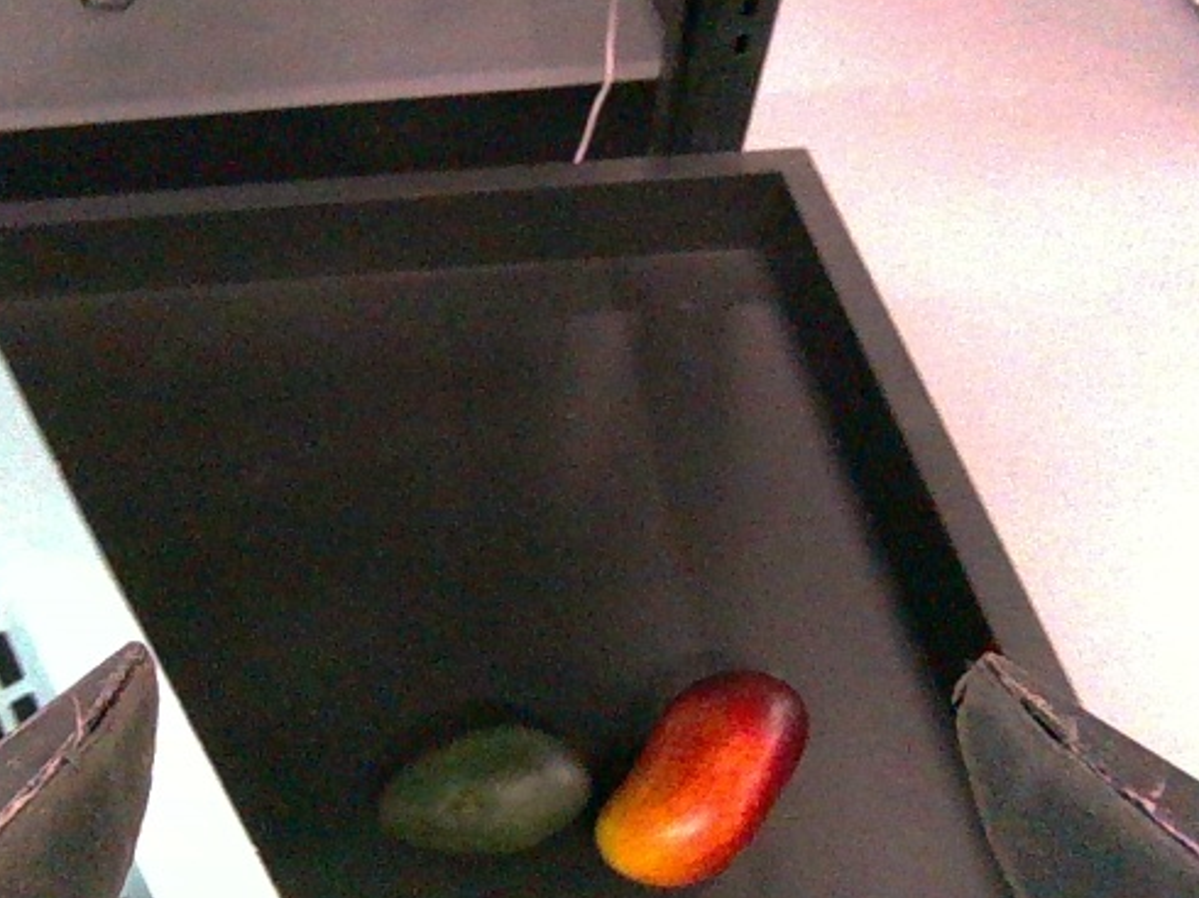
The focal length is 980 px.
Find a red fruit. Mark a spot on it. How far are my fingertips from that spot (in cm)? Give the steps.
Where the fingertips would meet: pixel (554, 685), depth ≈ 10.0 cm
Red fruit: pixel (718, 759), depth ≈ 45.0 cm
Ahead = object depth − fingertip depth = 45.0 − 10.0 = 35.0 cm
Right of the fingertips ≈ 10.3 cm
Down from the fingertips ≈ 11.3 cm
Straight-line distance = √(ahead² + right² + down²) = √(35.0² + 10.3² + 11.3²) = 38.2 cm
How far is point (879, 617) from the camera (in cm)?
55.0
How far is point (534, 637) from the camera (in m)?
0.544
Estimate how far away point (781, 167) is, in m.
0.708
